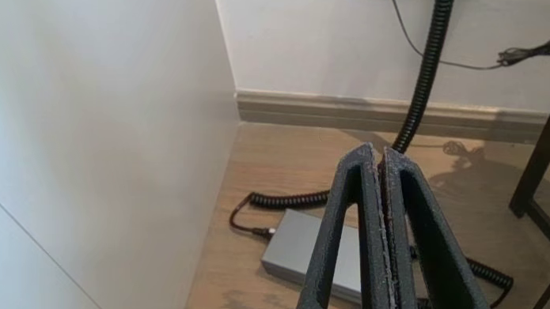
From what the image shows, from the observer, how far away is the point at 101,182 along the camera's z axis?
1.931ft

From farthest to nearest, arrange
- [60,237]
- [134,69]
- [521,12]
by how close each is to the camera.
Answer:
[521,12]
[134,69]
[60,237]

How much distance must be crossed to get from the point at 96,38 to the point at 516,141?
0.860 meters

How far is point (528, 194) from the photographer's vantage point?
2.878 feet

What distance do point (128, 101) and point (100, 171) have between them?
0.328 ft

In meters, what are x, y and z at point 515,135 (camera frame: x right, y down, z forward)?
(0.508, -0.041, 1.035)

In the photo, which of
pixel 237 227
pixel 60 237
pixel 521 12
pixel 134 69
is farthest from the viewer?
pixel 237 227

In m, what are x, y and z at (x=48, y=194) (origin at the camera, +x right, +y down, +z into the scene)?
(-0.203, 0.037, 0.490)

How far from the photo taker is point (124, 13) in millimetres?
607

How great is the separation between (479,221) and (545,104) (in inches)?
10.59

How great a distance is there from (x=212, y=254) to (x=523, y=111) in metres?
0.677

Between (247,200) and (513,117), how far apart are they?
567 mm

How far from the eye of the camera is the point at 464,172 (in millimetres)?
1019

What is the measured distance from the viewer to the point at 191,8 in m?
0.821

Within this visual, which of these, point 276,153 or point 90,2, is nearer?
point 90,2

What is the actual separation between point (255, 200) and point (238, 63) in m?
0.281

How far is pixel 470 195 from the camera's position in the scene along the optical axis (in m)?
0.977

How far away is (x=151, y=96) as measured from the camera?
70.0cm

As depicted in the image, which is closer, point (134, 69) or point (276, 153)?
point (134, 69)

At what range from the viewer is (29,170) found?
1.514ft

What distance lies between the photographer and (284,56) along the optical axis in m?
1.024

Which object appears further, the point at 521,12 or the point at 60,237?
the point at 521,12

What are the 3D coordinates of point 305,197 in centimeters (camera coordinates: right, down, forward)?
(6.3, 8.8, 101.8)
